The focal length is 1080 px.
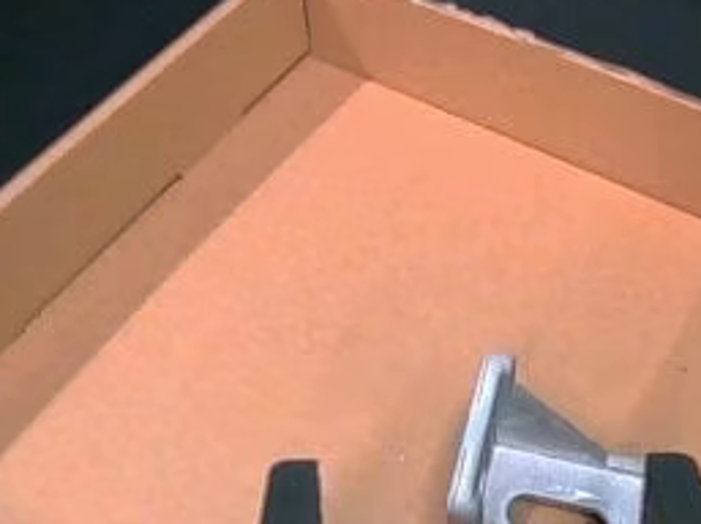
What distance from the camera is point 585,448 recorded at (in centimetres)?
24.6

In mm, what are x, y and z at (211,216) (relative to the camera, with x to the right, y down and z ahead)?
(-40, -13, 312)

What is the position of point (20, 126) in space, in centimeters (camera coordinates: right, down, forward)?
(-10.4, -4.3, 34.1)

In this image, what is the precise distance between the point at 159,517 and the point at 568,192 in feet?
0.472

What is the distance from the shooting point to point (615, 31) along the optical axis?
358 mm

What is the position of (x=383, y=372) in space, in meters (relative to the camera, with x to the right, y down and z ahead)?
(0.009, 0.027, 0.277)

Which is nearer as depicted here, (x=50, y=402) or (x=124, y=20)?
(x=50, y=402)

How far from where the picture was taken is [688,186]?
0.980 ft

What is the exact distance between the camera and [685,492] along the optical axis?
154 mm

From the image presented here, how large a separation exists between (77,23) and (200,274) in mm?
125

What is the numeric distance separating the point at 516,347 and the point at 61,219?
123mm

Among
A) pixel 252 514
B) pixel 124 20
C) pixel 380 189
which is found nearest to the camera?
pixel 252 514

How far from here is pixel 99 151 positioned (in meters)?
0.287

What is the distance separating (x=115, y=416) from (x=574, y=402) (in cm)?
11.3

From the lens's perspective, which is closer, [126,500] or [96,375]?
[126,500]

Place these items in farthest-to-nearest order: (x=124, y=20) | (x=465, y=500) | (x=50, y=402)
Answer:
(x=124, y=20)
(x=50, y=402)
(x=465, y=500)

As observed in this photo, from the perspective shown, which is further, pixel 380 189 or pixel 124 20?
pixel 124 20

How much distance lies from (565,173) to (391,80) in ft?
0.210

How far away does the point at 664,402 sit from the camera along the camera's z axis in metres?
0.267

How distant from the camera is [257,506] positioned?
10.15 inches

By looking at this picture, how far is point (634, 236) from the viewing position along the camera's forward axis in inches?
11.83

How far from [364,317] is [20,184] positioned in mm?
94

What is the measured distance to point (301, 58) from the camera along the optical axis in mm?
350
